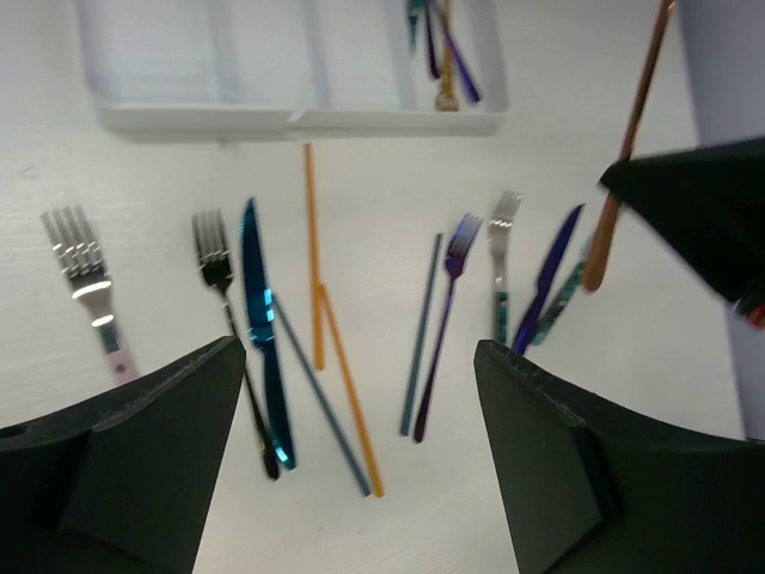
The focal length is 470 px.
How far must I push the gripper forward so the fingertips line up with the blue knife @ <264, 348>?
117 mm
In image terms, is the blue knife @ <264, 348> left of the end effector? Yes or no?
Yes
